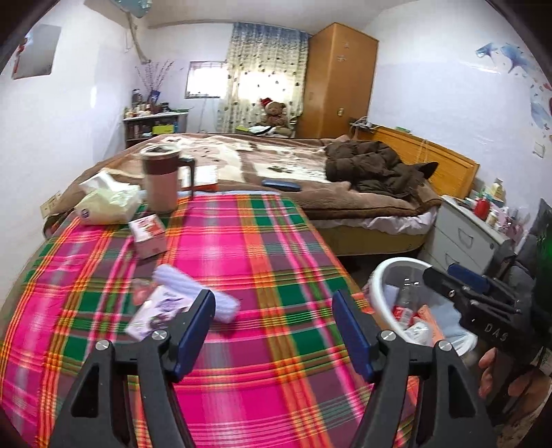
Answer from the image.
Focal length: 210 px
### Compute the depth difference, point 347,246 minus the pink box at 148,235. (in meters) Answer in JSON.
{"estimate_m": 0.517}

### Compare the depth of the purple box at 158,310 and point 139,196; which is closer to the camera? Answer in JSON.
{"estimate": "purple box at 158,310"}

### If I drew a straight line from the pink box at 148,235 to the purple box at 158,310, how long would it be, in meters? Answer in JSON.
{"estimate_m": 0.147}

